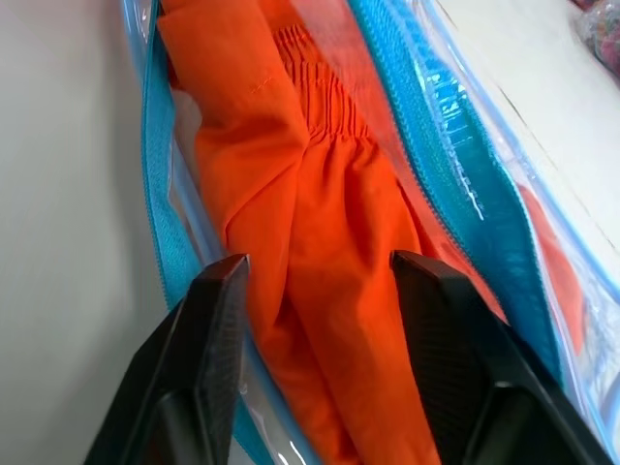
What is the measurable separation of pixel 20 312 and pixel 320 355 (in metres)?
0.086

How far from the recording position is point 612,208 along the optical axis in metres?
0.301

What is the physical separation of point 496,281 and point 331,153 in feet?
0.269

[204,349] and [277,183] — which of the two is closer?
[204,349]

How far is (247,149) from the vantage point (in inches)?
4.85

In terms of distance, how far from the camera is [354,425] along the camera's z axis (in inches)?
4.11

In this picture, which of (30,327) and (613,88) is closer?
(30,327)

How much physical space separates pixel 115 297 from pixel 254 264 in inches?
1.78

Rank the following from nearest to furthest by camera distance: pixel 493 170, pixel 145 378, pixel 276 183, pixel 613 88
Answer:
pixel 145 378, pixel 493 170, pixel 276 183, pixel 613 88

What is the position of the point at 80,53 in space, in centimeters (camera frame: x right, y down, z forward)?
(-8.9, -7.1, 14.9)

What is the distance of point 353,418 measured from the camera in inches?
4.12

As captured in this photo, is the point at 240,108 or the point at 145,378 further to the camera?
the point at 240,108

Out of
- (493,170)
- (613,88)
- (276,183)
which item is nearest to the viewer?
(493,170)

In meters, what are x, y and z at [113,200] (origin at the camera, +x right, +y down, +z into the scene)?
(-0.065, -0.011, 0.129)

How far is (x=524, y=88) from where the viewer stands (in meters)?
0.334

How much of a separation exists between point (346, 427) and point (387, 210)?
0.073 m

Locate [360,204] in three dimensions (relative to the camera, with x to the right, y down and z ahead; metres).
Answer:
(0.020, -0.010, 0.138)

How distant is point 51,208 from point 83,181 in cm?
1.4

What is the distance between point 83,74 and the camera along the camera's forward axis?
0.146m

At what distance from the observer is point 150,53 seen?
142 millimetres

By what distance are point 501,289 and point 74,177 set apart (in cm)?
13.5

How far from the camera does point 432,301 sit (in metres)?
0.085

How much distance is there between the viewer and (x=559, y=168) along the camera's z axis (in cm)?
29.4
